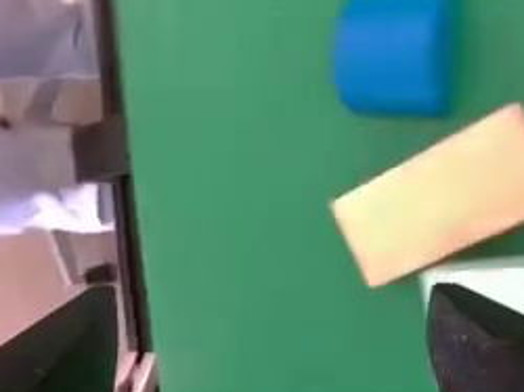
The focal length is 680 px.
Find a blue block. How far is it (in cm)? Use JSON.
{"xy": [399, 47], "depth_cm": 19.7}
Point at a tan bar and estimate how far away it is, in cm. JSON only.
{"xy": [451, 193], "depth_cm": 19.7}
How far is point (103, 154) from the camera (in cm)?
30.5
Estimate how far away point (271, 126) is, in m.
0.252
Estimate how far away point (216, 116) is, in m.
0.267
